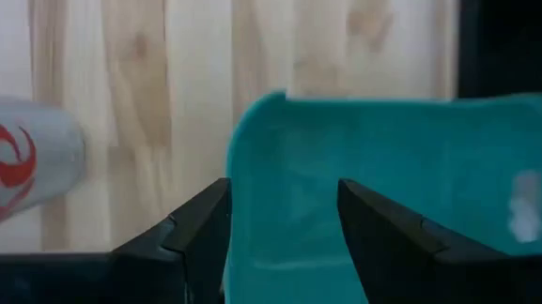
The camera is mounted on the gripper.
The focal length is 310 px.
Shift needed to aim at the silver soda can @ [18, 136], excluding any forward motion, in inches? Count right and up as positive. -4.8, +0.4
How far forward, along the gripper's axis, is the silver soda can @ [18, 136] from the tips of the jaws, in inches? 1.3
